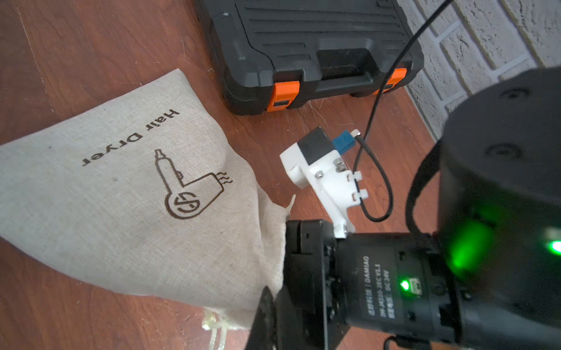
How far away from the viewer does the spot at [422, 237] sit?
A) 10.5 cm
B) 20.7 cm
A)
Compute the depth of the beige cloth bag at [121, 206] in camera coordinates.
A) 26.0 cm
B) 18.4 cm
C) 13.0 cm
B)
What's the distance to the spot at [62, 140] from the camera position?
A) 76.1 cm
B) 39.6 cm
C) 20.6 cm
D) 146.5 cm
C)
